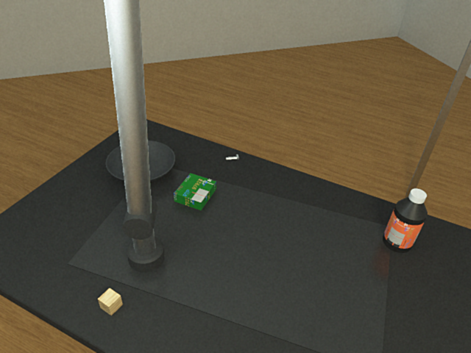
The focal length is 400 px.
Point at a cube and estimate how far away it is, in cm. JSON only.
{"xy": [110, 301], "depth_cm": 71.7}
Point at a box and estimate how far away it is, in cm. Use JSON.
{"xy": [195, 191], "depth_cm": 94.8}
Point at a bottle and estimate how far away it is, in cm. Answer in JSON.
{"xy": [405, 222], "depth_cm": 81.4}
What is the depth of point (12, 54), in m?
3.213
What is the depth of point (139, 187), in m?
0.676
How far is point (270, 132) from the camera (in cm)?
287.2
